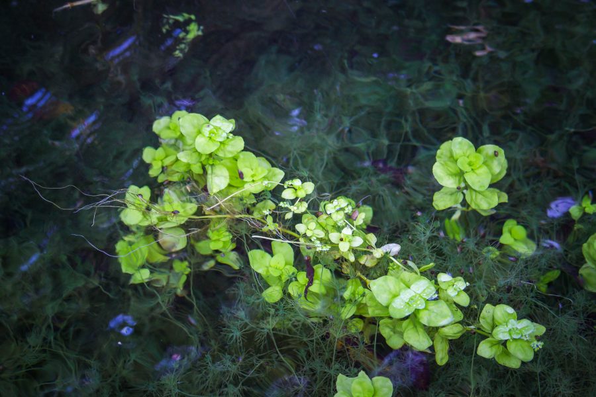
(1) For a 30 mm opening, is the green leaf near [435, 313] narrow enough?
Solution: yes
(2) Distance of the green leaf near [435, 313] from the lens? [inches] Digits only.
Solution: 16.1
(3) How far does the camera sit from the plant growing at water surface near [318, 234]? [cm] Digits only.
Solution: 44.2
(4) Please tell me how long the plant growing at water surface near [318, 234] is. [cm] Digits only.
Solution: 29.1
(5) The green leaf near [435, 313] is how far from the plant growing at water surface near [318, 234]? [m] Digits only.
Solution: 0.090
